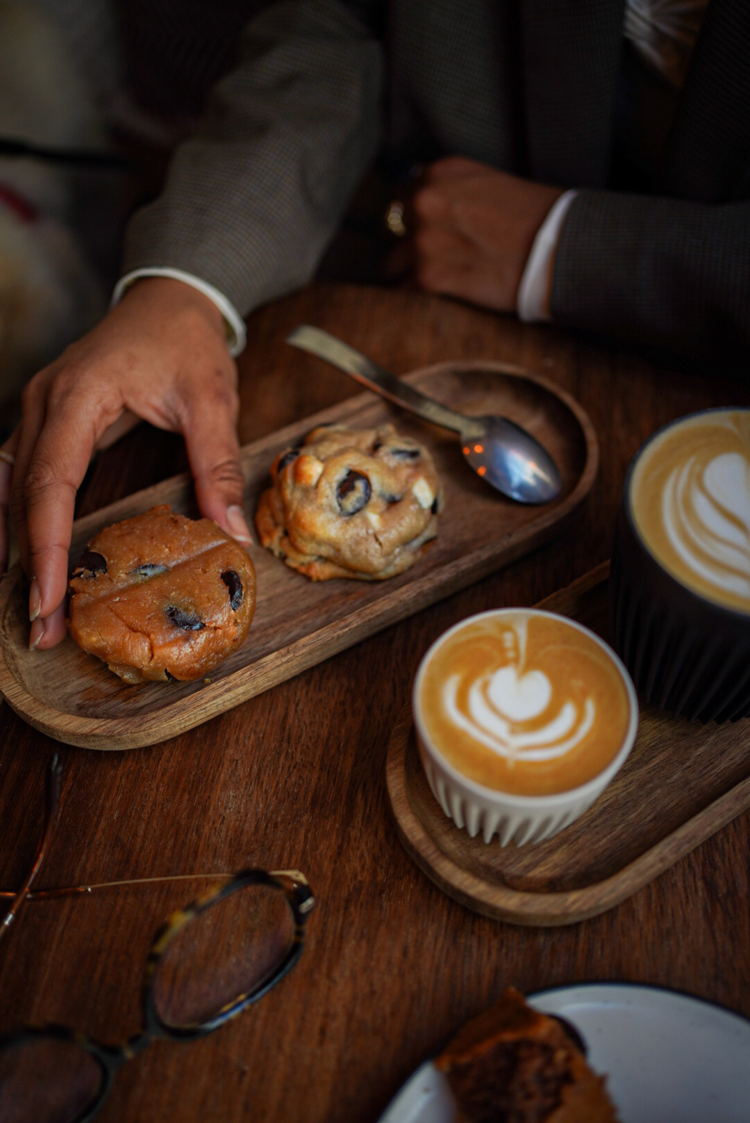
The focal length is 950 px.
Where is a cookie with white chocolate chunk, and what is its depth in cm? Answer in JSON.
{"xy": [351, 503], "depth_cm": 38.9}
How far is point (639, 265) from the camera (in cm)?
45.6
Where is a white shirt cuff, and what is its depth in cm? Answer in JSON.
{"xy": [207, 291], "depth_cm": 46.6}
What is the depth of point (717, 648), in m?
0.295
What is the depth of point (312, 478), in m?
0.391
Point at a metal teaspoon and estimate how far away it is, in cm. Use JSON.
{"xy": [477, 433], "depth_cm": 42.2}
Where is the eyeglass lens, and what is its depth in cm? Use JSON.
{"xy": [222, 956], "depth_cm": 30.1}
